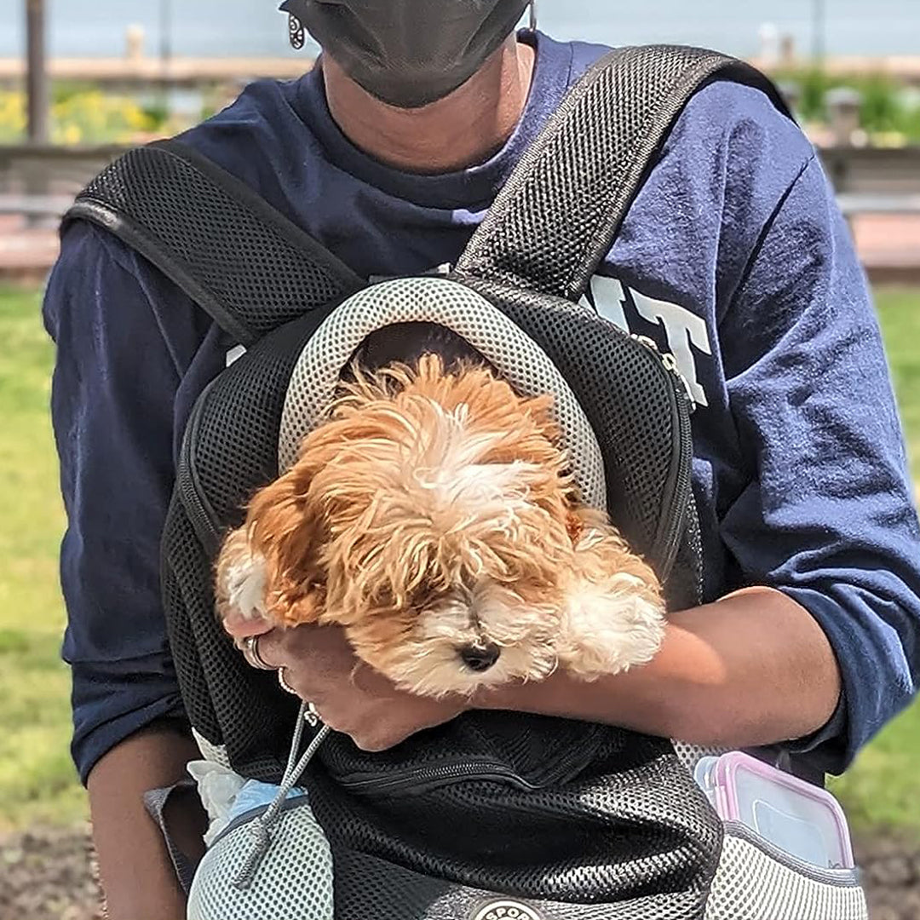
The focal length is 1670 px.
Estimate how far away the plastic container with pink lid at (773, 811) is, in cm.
208.0
